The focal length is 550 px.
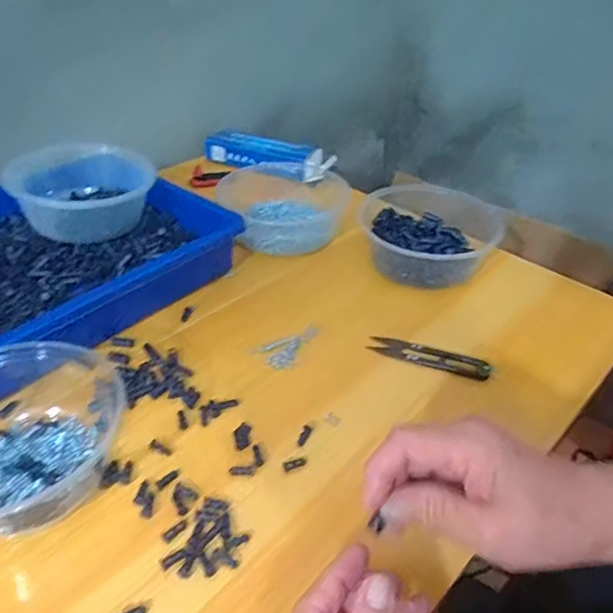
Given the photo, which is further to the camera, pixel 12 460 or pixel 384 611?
pixel 12 460

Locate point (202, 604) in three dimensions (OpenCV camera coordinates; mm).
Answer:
(-58, 166, 305)

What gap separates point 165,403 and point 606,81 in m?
0.597

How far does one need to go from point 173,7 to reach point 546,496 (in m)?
1.137

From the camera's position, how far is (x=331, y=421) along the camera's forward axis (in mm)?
410

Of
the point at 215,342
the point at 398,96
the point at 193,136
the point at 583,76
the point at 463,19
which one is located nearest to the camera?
the point at 215,342

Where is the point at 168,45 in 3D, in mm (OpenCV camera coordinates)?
(-289, -549, 1153)

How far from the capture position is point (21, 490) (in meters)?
0.349

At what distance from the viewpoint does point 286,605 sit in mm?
301

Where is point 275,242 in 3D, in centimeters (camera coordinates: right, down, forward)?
(-3.3, -6.7, 57.6)

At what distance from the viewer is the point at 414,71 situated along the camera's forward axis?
933 millimetres

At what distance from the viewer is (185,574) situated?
321mm

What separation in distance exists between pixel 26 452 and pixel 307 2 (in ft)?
2.876

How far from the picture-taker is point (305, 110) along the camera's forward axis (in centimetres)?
115.9

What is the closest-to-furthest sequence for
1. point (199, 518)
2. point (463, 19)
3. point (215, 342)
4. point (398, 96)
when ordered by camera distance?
1. point (199, 518)
2. point (215, 342)
3. point (463, 19)
4. point (398, 96)

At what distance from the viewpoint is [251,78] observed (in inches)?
45.73

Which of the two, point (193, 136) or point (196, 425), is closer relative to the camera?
point (196, 425)

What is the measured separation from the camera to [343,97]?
108.1 cm

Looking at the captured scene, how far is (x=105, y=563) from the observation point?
1.070ft

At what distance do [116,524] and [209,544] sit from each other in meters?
0.062

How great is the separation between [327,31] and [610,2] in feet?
1.933

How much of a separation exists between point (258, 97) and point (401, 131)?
1.085ft

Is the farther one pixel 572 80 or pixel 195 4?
pixel 195 4
